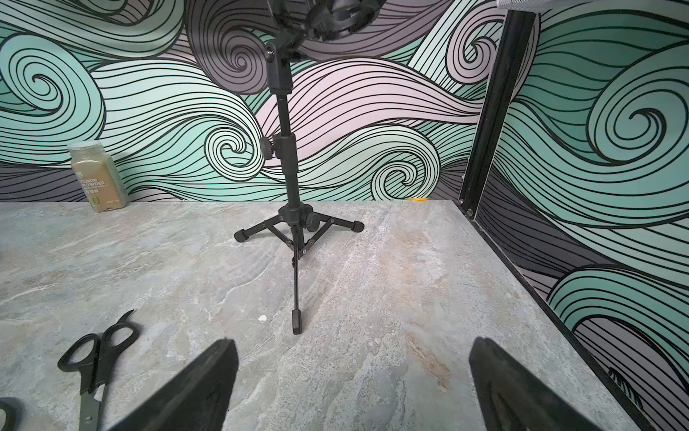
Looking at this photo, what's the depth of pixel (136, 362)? 0.226 meters
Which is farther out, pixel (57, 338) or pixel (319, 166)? pixel (319, 166)
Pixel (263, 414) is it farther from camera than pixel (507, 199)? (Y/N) N
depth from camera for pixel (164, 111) 0.438 meters
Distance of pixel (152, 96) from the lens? 0.425 meters
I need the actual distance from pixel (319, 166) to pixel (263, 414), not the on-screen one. 0.393 meters
